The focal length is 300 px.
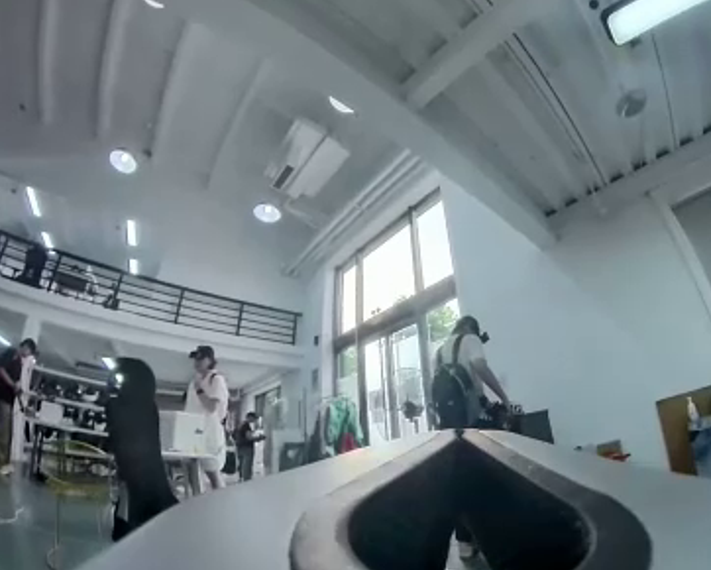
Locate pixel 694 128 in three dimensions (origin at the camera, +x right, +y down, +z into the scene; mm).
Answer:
(2908, -1511, 1340)

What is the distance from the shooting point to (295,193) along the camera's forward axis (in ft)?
22.266

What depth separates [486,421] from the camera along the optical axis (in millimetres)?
1815

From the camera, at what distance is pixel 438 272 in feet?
15.904

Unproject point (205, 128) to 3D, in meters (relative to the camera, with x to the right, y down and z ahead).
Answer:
(-3.565, -3.407, 6.408)

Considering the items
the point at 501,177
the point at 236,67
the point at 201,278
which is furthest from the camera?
the point at 201,278

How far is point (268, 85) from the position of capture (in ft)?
17.636

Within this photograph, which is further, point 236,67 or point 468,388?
point 236,67

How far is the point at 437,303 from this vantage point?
4657 millimetres

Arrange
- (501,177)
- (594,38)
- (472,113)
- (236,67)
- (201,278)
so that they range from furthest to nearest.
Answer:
(201,278) > (236,67) > (501,177) > (472,113) > (594,38)

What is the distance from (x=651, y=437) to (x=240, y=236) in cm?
917.3

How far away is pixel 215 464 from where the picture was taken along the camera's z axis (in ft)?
9.338

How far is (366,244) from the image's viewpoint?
23.413 ft

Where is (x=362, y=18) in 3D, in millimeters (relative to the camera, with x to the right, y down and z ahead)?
(-74, -1508, 1404)

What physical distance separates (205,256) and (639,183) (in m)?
8.736

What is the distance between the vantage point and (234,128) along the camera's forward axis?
20.453ft

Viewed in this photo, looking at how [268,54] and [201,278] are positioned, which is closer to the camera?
[268,54]

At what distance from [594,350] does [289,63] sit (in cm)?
324.6

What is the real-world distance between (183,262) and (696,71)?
30.637ft

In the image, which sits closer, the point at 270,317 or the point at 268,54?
the point at 268,54

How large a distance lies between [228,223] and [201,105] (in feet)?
10.328

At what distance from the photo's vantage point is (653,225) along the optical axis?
1827 millimetres

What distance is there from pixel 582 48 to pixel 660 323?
2.332 metres
